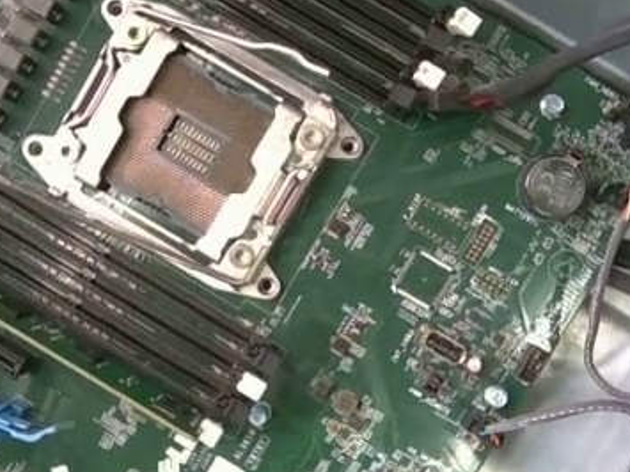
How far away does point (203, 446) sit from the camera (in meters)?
0.243

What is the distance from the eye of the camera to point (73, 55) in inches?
9.71

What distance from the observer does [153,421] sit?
243mm

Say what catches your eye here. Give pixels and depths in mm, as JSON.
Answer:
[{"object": "motherboard", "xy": [441, 261], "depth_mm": 243}]

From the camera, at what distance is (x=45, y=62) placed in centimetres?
24.7

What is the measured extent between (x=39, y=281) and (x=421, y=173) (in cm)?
13.9

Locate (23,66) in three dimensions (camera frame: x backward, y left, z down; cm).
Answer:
(-24.3, 10.1, -5.9)

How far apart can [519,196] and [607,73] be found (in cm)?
5.0

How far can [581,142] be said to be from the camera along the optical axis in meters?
0.244

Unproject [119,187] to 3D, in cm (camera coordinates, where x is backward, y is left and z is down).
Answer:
(-24.2, 6.8, -1.7)

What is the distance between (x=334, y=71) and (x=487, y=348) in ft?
0.356

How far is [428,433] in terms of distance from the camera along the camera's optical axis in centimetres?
24.2

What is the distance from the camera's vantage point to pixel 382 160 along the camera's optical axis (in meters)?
0.245

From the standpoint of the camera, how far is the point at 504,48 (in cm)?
24.6

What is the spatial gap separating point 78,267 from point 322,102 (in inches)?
4.02
